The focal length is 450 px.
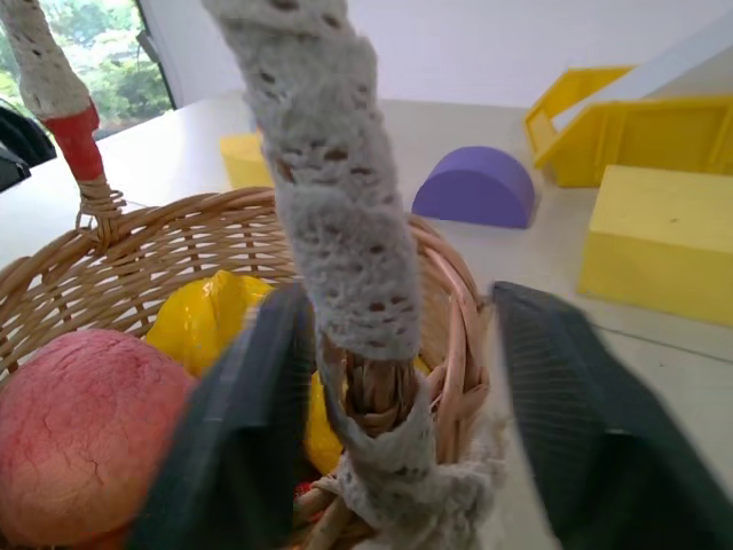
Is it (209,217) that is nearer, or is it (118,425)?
(118,425)

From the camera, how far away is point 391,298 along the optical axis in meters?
0.062

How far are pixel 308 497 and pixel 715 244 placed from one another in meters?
0.254

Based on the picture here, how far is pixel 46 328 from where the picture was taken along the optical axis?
20.0cm

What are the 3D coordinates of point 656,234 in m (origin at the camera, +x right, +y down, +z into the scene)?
(0.164, -0.022, 0.250)

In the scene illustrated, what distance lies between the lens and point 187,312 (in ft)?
0.655

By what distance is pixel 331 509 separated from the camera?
0.082 metres

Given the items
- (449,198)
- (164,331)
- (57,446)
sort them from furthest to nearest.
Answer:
(449,198) → (164,331) → (57,446)

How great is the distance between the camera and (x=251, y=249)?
251 mm

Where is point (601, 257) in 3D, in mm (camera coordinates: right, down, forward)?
(142, -10, 267)

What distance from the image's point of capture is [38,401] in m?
0.139

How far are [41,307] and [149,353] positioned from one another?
76 mm

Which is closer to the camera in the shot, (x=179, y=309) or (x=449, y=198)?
(x=179, y=309)

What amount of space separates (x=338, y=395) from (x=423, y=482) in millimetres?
22

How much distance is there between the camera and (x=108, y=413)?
13.9cm

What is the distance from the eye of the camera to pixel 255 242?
249mm

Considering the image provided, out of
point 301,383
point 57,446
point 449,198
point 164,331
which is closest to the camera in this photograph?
point 301,383

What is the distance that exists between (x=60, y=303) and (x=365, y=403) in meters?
0.193

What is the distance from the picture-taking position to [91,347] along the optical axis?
15.4 cm

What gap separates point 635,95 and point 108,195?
38.3 cm

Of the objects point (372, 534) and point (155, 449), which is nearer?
point (372, 534)

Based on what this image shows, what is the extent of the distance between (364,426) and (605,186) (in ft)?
0.941

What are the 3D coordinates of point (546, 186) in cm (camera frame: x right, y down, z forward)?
(16.6, -7.9, 40.7)
